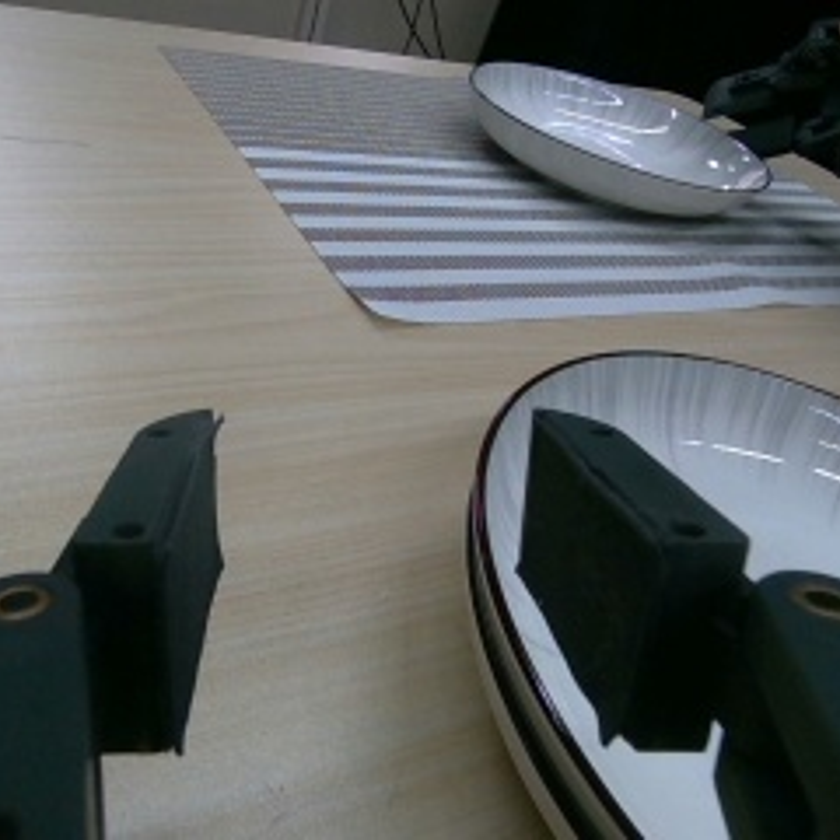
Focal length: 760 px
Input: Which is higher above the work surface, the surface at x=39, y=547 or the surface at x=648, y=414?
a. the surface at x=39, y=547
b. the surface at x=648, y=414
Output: b
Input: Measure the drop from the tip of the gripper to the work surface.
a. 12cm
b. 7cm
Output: b
